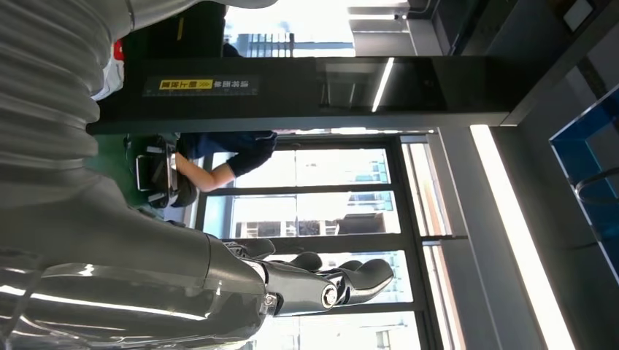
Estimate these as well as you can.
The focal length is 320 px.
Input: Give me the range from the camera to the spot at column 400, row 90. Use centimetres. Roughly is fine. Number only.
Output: 56
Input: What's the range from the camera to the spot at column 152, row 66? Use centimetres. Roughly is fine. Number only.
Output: 58
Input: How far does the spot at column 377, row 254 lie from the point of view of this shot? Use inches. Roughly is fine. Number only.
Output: 111
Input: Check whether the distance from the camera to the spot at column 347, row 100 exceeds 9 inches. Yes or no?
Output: yes
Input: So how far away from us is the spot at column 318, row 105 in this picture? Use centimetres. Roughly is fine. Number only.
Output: 54
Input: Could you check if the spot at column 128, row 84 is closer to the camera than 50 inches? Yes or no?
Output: yes
